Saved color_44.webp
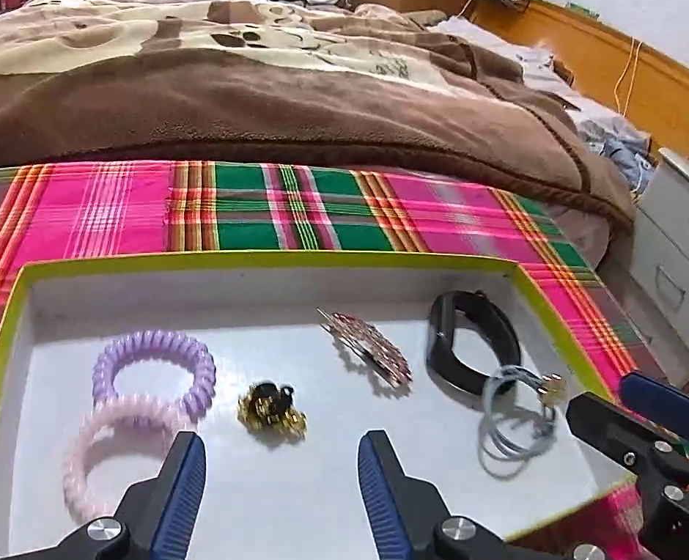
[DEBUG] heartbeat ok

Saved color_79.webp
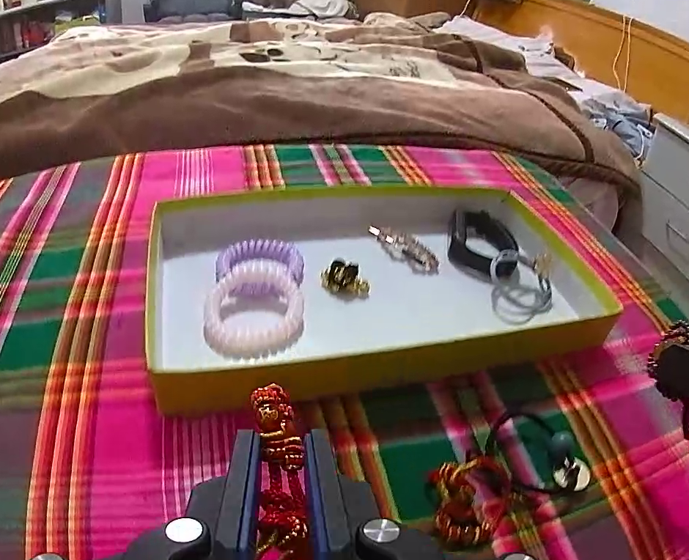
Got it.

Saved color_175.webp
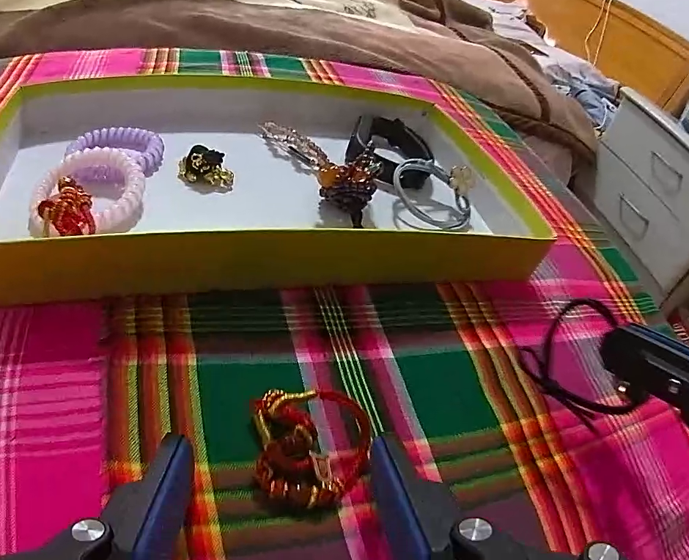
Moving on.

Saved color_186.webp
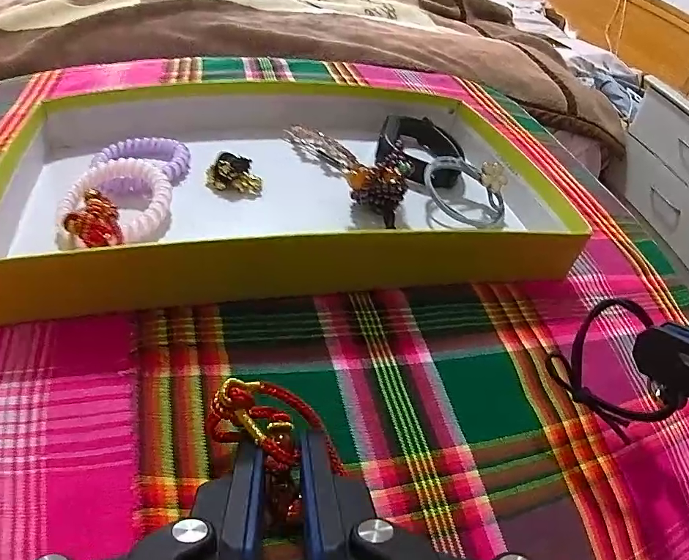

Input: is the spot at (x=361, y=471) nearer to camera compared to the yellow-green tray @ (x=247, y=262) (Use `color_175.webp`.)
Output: Yes
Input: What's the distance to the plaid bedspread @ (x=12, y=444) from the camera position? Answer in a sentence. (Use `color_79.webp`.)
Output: The plaid bedspread @ (x=12, y=444) sits about 15.7cm away.
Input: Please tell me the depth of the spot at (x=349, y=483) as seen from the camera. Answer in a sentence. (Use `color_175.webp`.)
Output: Its depth is about 13.1cm.
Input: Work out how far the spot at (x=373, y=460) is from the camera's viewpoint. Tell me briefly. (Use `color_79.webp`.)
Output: Somewhere near 18.8cm.
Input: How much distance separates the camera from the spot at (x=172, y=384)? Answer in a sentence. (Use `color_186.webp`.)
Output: That's 13.7cm.
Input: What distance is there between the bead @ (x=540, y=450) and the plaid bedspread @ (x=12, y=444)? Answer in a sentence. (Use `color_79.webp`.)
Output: I'd say 26.0cm.
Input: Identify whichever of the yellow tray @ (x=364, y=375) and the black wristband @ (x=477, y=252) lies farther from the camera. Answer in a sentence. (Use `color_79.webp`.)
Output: The black wristband is the more distant one.
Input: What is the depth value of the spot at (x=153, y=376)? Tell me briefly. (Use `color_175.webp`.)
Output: Approximately 13.8cm.
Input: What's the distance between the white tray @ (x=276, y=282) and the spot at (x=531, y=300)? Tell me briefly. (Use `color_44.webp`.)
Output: Best guess: 15.4cm.
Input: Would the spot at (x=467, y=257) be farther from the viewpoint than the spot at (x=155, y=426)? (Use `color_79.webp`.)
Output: Yes
